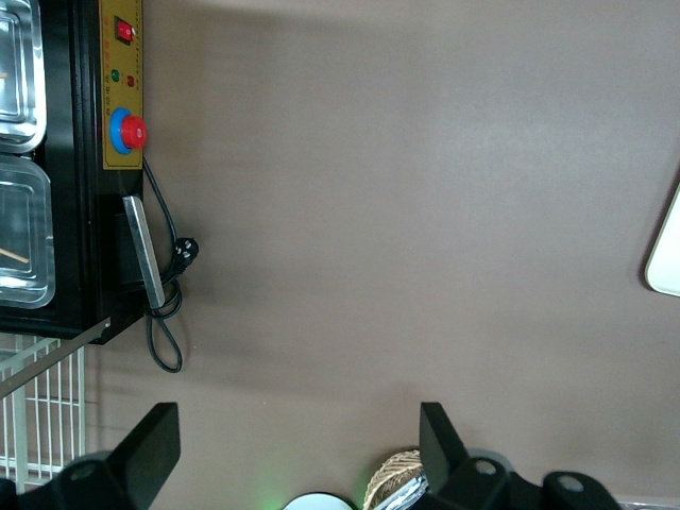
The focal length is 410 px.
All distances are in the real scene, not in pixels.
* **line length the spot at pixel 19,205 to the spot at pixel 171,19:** 29.7 centimeters
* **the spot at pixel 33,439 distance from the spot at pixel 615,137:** 100.7 centimeters
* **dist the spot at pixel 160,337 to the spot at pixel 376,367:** 34.2 centimeters
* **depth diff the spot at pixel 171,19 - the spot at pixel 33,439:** -15.3 centimeters
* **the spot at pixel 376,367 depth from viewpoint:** 64.3 centimeters
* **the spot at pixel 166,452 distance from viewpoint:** 12.6 centimeters
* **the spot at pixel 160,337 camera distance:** 64.6 centimeters
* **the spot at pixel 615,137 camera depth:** 55.0 centimeters
